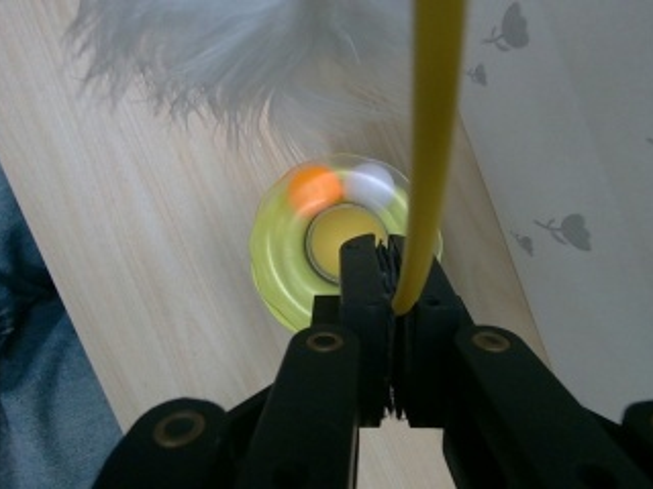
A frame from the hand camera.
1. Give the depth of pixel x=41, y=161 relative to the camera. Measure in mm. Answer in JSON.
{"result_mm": 268}
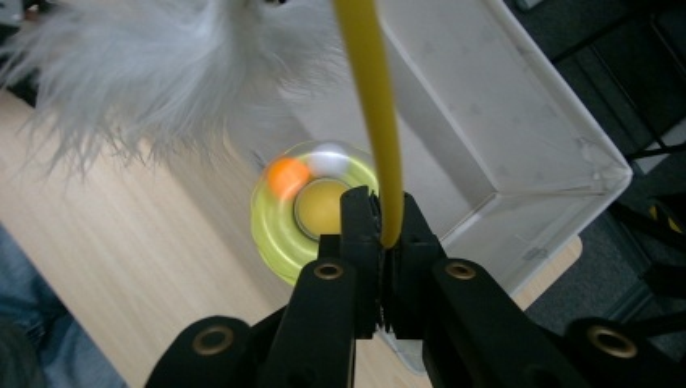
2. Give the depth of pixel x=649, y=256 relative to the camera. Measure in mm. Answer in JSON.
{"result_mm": 1298}
